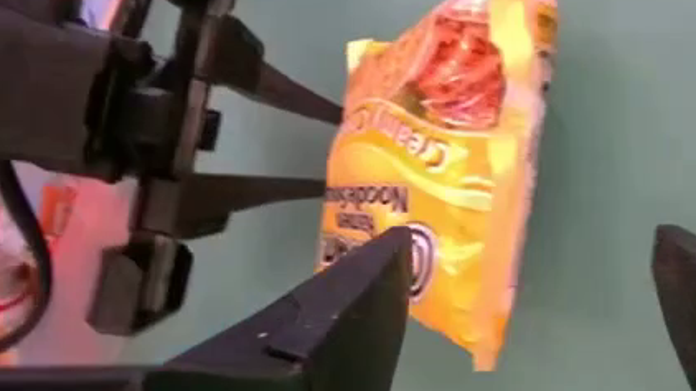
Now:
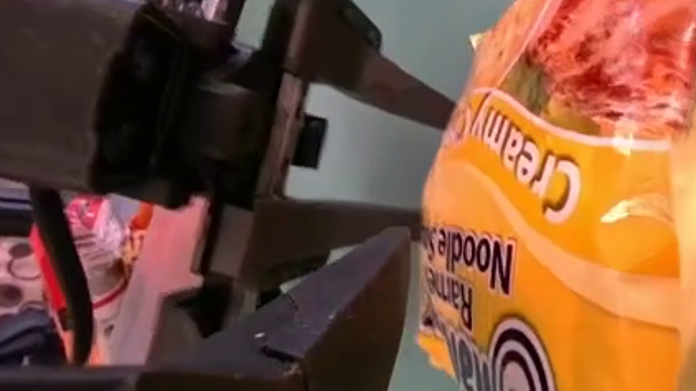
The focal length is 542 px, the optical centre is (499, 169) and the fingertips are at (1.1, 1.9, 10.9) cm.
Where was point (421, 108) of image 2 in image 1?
[305, 105]
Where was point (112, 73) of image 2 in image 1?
[93, 86]
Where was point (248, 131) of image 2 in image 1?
[170, 122]
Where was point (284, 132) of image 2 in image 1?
[193, 123]
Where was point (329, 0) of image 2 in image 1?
[229, 25]
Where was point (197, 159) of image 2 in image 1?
[131, 144]
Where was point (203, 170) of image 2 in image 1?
[136, 152]
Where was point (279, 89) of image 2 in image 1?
[188, 91]
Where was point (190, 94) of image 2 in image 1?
[123, 96]
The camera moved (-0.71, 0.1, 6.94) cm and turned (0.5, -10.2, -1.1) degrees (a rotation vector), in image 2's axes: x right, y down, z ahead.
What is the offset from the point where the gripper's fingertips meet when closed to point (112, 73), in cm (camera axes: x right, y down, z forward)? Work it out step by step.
Match in image 1: (93, 86)
Lens distortion: small
Corrected for the turn = (93, 86) rotated by (-0.5, 10.2, 1.1) degrees = (229, 93)
Shift in x = 229 - 112 = 117 px
Pixels from centre = 229 - 499 = -270 px
Depth = (focal length × move right - pixels from centre × move ahead) / shift = (542 × (-0.71) - (-270) × 6.94) / 117 = (-384.82 - (-1873.8)) / 117 = 1488.98 / 117 = 12.7 cm
Right of the camera = (x - centre x) × depth / focal length = (112 - 499) × 12.7 / 542 = -9.1 cm
Down from the camera = (y - centre y) × depth / focal length = (73 - 169) × 12.7 / 542 = -2.2 cm
Offset = (right, down, depth) - fingertips = (-9.1, -2.2, 12.7) - (1.1, 1.9, 10.9) = (-10.2, -4.1, 1.8) cm
Between the fingers? no
